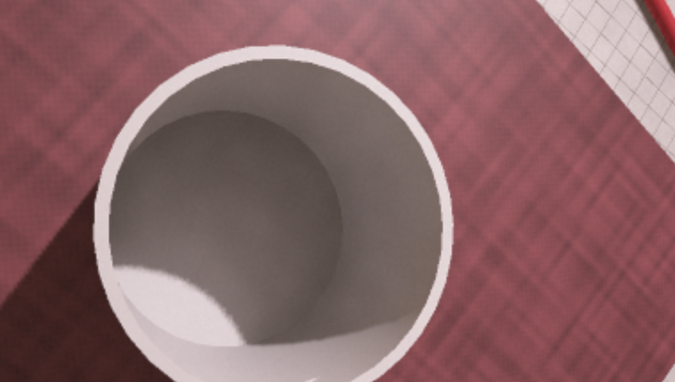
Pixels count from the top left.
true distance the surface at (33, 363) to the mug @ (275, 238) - 9 cm
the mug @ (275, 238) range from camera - 26 cm
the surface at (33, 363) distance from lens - 24 cm
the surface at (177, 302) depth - 25 cm
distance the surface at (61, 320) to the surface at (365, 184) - 11 cm
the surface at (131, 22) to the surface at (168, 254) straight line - 8 cm
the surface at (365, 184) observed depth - 24 cm
